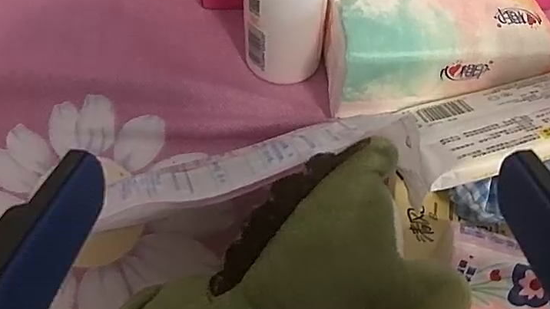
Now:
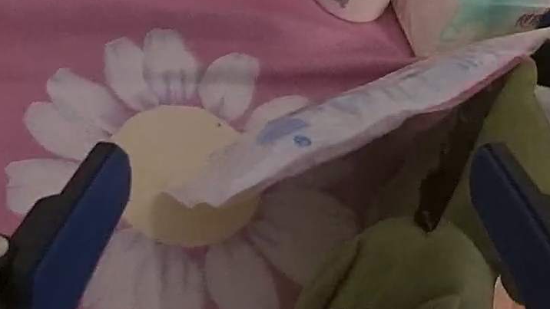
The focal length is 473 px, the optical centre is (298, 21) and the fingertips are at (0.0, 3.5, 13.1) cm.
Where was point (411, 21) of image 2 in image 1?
[327, 80]
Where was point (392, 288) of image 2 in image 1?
out of view
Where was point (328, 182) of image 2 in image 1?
[202, 232]
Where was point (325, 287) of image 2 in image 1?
out of view
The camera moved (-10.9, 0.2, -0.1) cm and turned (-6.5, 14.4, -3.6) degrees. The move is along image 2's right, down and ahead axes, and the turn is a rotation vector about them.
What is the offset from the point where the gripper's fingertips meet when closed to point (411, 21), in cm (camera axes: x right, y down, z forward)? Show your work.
Same point in image 1: (327, 80)
Lens distortion: small
Corrected for the turn = (327, 80) rotated by (6.5, -14.4, 3.6) degrees = (205, 24)
Parallax in x = 205 − 411 = -206 px
Pixels from centre = 205 − 298 = -93 px
Depth = (focal length × move right − pixels from centre × move ahead) ÷ parallax = (473 × (-10.9) − (-93) × (-0.1)) ÷ (-206) = (-5155.7 − 9.3) ÷ (-206) = -5165 ÷ (-206) = 25.1 cm
Right of the camera = (x − centre x) × depth ÷ focal length = (411 − 298) × 25.1 ÷ 473 = 6.0 cm
Down from the camera = (y − centre y) × depth ÷ focal length = (21 − 21) × 25.1 ÷ 473 = 0.0 cm
From the fingertips = (right, down, depth) − fingertips = (6.0, 0.0, 25.1) − (0.0, 3.5, 13.1) = (6.0, -3.5, 12.0) cm
Between the fingers? no
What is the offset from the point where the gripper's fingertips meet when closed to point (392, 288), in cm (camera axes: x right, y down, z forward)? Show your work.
Same point in image 1: out of view, so can't triangulate
Depth by eye ≈ 11.2 cm
Right of the camera ≈ 2.6 cm
Down from the camera ≈ 7.3 cm
From the fingertips = (right, down, depth) − fingertips = (2.6, 7.3, 11.2) − (0.0, 3.5, 13.1) = (2.6, 3.8, -1.9) cm
Between the fingers? no
